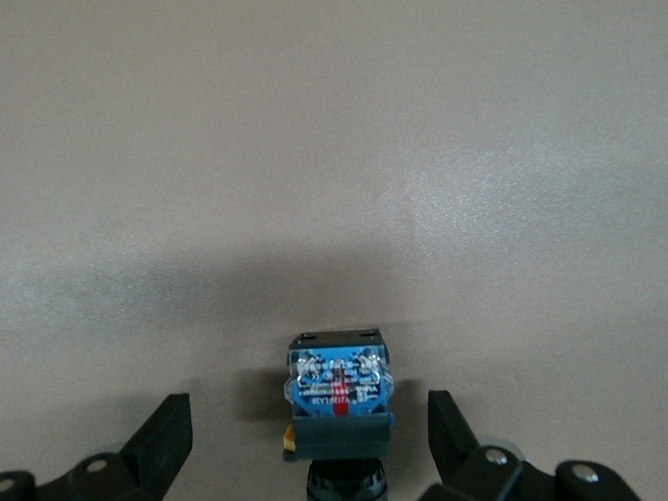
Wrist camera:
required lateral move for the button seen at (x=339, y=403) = right
